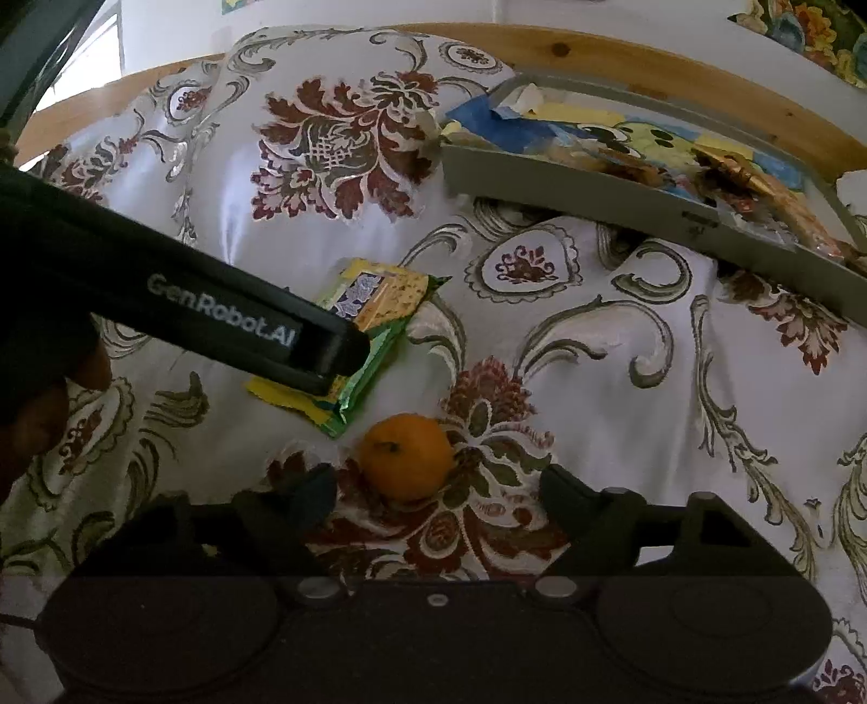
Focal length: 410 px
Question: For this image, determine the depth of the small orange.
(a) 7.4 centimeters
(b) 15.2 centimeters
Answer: (b) 15.2 centimeters

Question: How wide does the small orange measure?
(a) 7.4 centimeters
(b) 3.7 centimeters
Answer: (b) 3.7 centimeters

